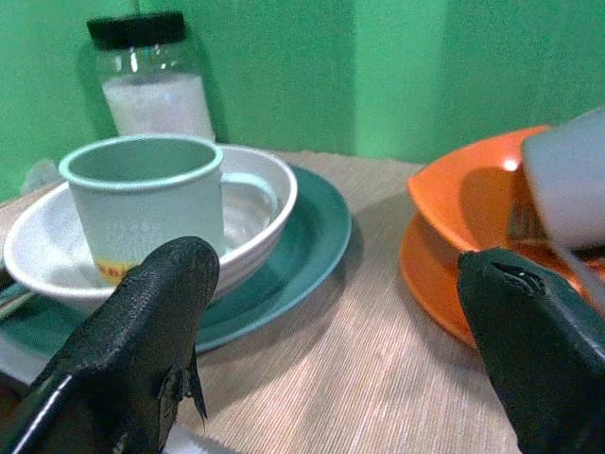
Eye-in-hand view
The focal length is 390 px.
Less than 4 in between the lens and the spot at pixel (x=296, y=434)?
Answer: no
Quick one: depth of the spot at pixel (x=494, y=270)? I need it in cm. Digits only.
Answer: 8.3
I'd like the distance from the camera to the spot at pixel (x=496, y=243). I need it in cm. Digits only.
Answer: 24.3
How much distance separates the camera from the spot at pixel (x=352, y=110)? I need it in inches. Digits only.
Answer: 15.9
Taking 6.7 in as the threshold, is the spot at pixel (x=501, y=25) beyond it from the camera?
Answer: yes
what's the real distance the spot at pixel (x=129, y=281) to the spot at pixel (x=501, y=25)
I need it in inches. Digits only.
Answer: 14.2
